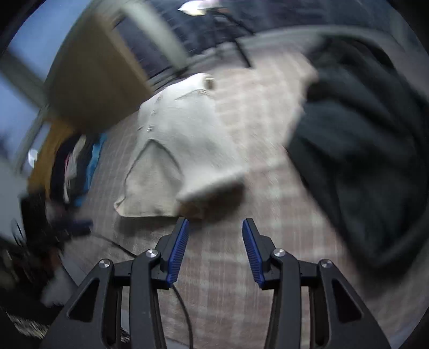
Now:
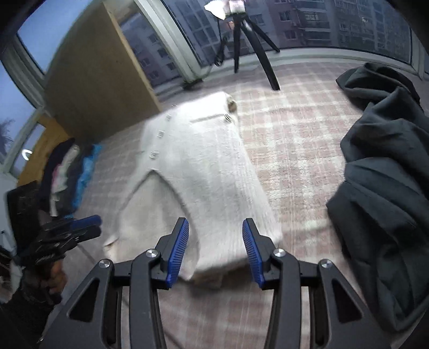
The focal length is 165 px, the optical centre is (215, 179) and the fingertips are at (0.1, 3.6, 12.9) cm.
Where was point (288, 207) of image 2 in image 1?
[253, 152]
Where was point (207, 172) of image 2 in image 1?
[191, 135]
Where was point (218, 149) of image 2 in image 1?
[198, 117]
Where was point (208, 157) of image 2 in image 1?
[190, 123]
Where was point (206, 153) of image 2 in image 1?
[189, 121]
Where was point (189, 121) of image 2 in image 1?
[175, 99]
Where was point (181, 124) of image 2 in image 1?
[169, 101]
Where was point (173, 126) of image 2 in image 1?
[163, 104]
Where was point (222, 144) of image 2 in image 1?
[200, 112]
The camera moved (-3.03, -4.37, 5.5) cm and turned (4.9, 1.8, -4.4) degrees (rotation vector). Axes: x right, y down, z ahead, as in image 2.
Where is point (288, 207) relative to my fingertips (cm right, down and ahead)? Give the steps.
In image 1: (253, 152)
Lens distortion: too large to triangulate
Depth ≈ 15.5 cm
Right of the camera ≈ 7.5 cm
Down from the camera ≈ 2.9 cm
From the fingertips = (right, down, depth) - fingertips = (7.5, 2.9, 15.5) - (0.1, 3.6, 12.9) = (7.4, -0.7, 2.6) cm
If I closed now, would that point be between the fingertips? no
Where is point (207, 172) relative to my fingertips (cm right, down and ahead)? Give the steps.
In image 1: (191, 135)
Lens distortion: too large to triangulate
Depth ≈ 16.6 cm
Right of the camera = (x - centre x) × depth / focal length = (207 - 215) × 16.6 / 165 = -0.8 cm
Down from the camera = (y - centre y) × depth / focal length = (172 - 179) × 16.6 / 165 = -0.7 cm
From the fingertips = (right, down, depth) - fingertips = (-0.8, -0.7, 16.6) - (0.1, 3.6, 12.9) = (-0.9, -4.3, 3.7) cm
If I closed now, would that point be between the fingertips? no
